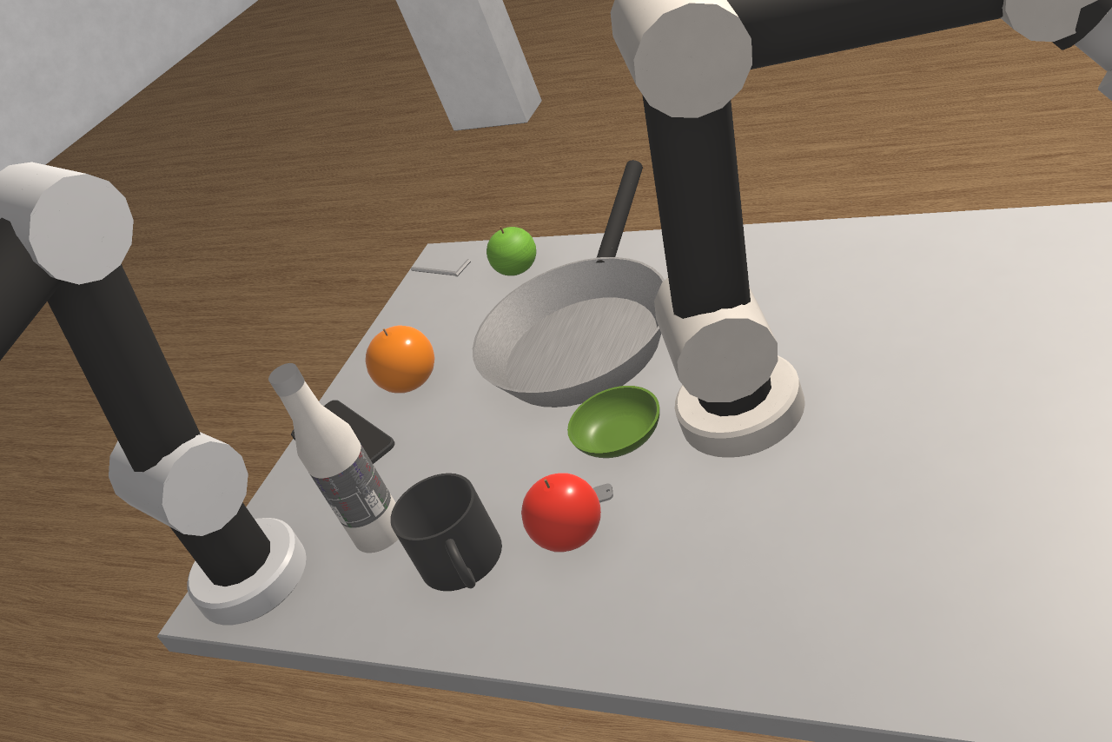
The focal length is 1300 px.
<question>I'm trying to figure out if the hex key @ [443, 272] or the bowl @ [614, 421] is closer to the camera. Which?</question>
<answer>the bowl</answer>
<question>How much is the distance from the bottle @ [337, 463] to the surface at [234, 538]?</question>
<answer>0.5ft</answer>
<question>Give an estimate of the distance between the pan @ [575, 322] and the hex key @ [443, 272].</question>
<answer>0.9ft</answer>
